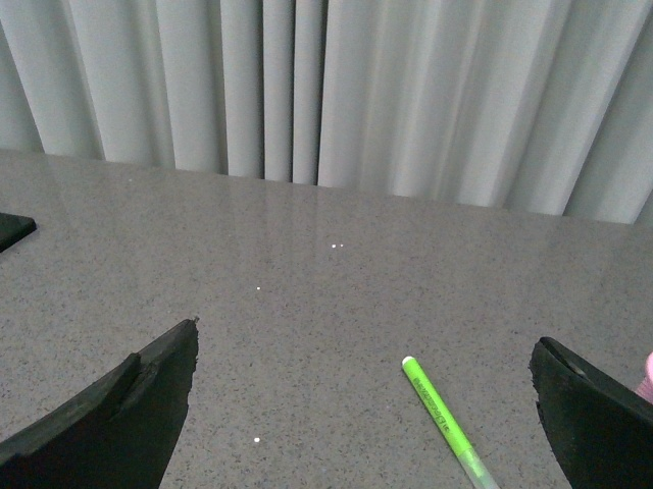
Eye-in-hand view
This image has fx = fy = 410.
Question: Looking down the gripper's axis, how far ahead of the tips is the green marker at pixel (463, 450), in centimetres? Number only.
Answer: 11.5

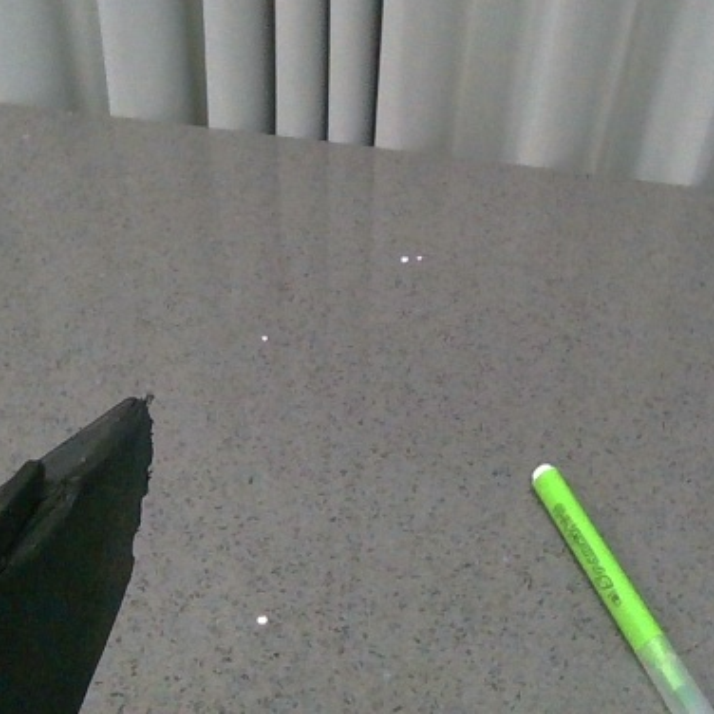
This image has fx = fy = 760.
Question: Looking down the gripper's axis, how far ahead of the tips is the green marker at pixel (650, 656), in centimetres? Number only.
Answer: 11.0

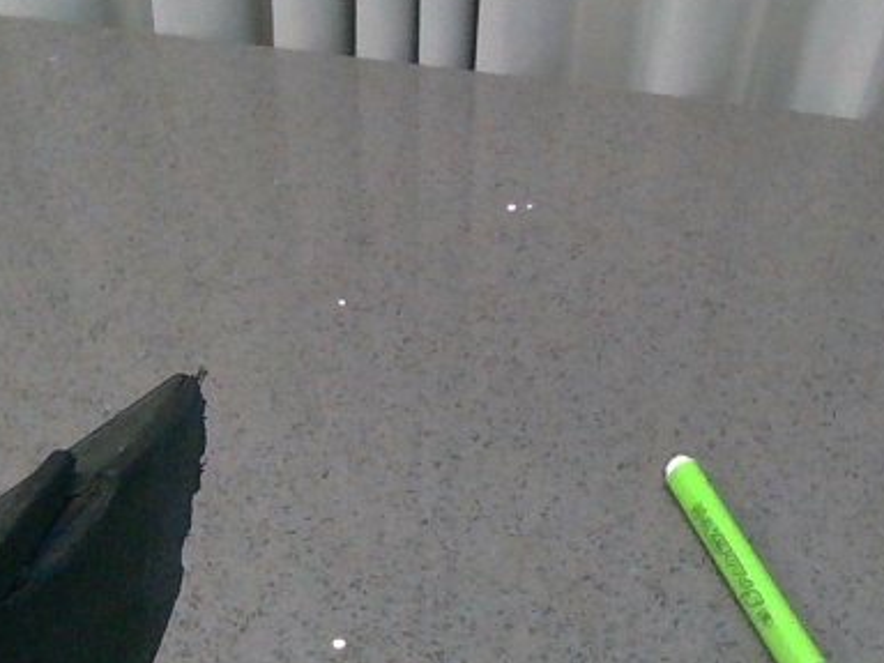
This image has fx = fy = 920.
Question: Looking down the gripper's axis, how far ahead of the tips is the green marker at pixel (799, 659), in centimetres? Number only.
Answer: 11.8

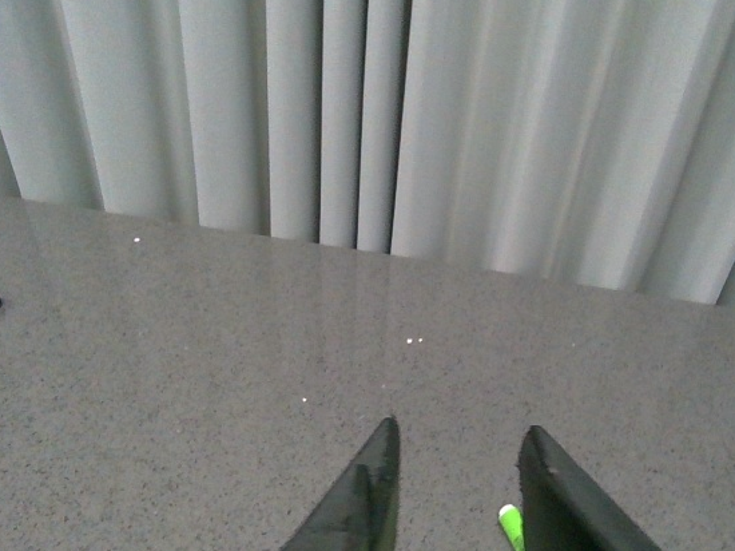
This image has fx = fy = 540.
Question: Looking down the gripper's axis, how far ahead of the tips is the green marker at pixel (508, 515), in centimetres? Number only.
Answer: 16.9

